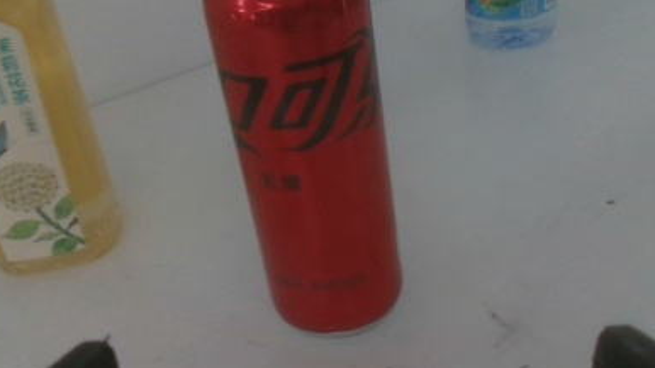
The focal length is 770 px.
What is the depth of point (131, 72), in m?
0.567
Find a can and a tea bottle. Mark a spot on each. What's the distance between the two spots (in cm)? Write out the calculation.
Can: at (302, 136), depth: about 25.5 cm
Tea bottle: at (0, 92), depth: about 32.3 cm
Difference across the image: about 13.2 cm
Depth difference = 32.3 - 25.5 = 6.8 cm
Straight-line distance = sqrt(difference across the image^2 + depth difference^2) = sqrt(13.2^2 + 6.8^2) = 14.8 cm
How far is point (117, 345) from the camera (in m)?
0.327
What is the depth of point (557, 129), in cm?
43.8
